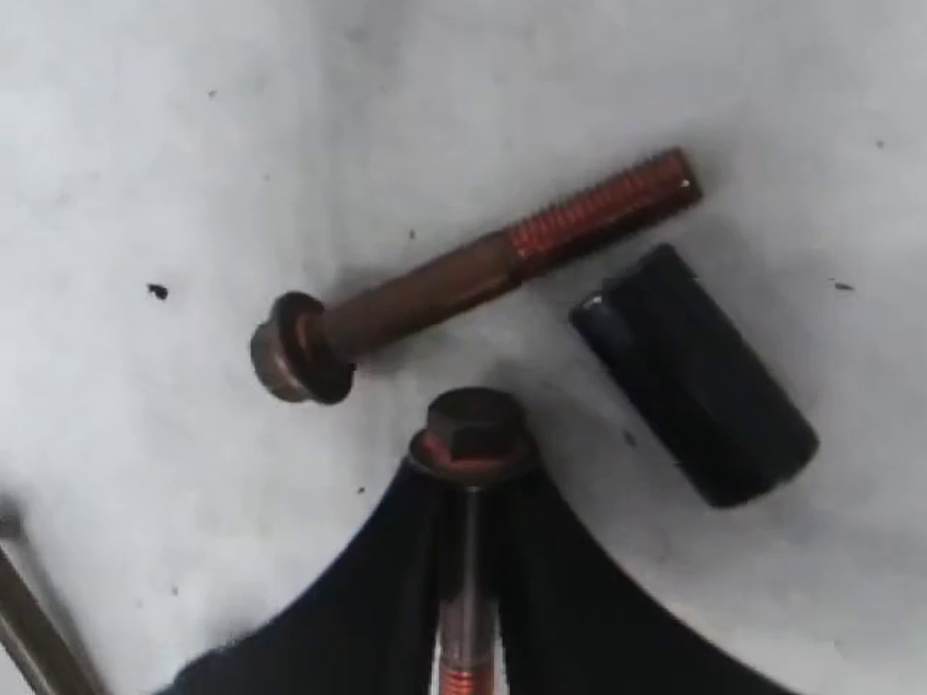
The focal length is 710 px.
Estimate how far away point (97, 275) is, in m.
0.140
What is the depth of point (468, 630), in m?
0.111
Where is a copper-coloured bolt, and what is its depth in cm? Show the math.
Position in the image: (307, 348)
Edge pixels: (257, 368), (684, 209)
Apparent size = sqrt((684 - 257)^2 + (368 - 209)^2) = 456 px
Physical size: about 6.9 cm
Depth = focal length * physical size / apparent size = 710 * 6.9 / 456 = 10.7 cm
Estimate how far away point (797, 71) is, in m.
0.096
